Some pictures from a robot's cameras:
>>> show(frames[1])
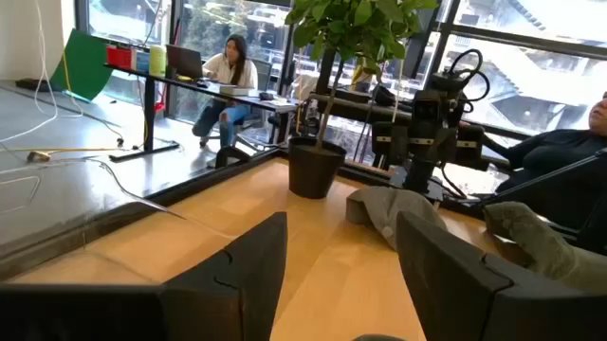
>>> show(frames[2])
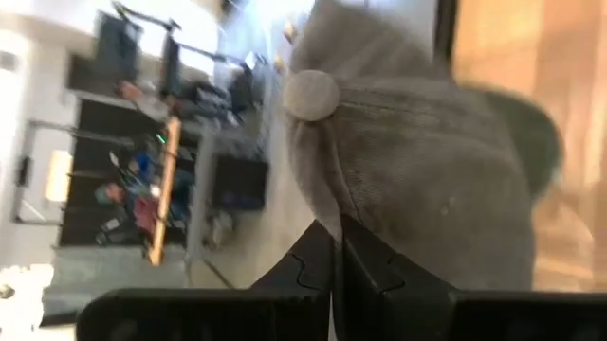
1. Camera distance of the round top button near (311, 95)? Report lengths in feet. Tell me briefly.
The round top button near (311, 95) is at a depth of 0.3 feet.
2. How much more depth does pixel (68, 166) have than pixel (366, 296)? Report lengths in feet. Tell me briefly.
Taking pixel (366, 296) as the reference, pixel (68, 166) is farther away by 9.9 feet.
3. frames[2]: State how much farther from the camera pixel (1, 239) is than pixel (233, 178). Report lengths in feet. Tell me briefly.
The front-to-back separation from pixel (233, 178) back to pixel (1, 239) is 1.4 feet.
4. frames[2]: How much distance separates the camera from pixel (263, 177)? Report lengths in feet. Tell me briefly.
Pixel (263, 177) lies at roughly 9.3 feet from the camera.
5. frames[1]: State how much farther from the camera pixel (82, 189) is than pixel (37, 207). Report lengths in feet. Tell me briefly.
Pixel (82, 189) is farther from the camera than pixel (37, 207) by 0.9 feet.
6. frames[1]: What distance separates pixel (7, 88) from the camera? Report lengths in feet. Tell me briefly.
Measured from the camera, pixel (7, 88) is 11.4 feet away.
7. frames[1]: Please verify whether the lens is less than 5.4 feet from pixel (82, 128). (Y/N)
N
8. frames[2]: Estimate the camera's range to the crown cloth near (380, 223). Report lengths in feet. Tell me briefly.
Along the camera's viewing axis, the crown cloth near (380, 223) is 0.3 feet out.
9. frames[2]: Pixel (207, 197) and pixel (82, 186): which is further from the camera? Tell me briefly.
Between pixel (207, 197) and pixel (82, 186), the object deeper in the scene is pixel (82, 186).
